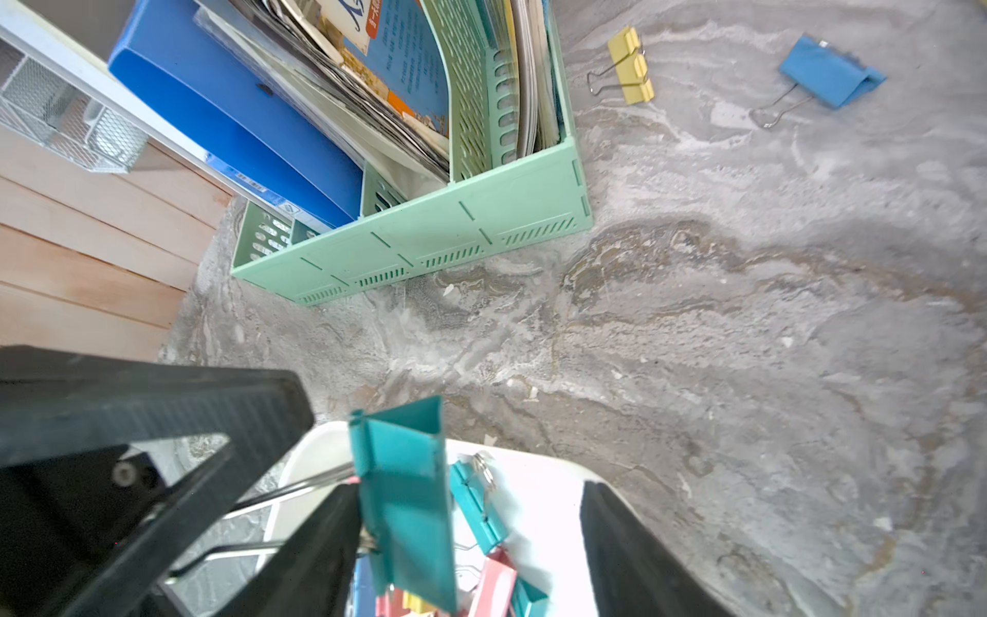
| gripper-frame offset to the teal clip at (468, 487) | 0.2in to the left, 4.4in down, 3.5in forward |
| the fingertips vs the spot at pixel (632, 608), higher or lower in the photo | higher |
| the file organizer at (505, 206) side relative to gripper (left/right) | right |
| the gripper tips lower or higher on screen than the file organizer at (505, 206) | lower |
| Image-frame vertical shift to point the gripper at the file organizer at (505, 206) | up |
